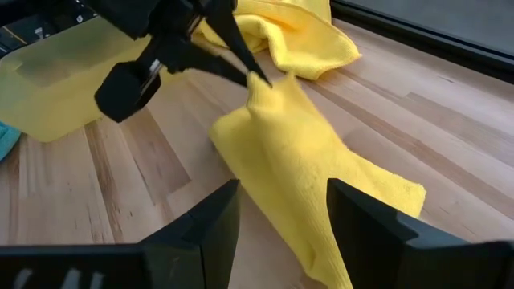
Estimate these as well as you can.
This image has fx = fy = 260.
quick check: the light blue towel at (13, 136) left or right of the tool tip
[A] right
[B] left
B
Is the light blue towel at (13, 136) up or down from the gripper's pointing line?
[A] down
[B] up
A
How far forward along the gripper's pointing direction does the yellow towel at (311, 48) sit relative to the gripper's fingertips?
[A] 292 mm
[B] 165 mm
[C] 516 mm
A
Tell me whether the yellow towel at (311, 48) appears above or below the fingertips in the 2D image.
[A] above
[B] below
A
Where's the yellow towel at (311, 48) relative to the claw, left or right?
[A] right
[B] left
A
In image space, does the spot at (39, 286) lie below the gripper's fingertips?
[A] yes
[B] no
A
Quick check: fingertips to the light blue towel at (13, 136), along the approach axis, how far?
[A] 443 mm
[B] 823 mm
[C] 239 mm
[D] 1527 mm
C
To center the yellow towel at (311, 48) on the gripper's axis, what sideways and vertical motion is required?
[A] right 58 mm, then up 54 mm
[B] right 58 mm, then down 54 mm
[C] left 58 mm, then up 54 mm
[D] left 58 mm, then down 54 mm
A
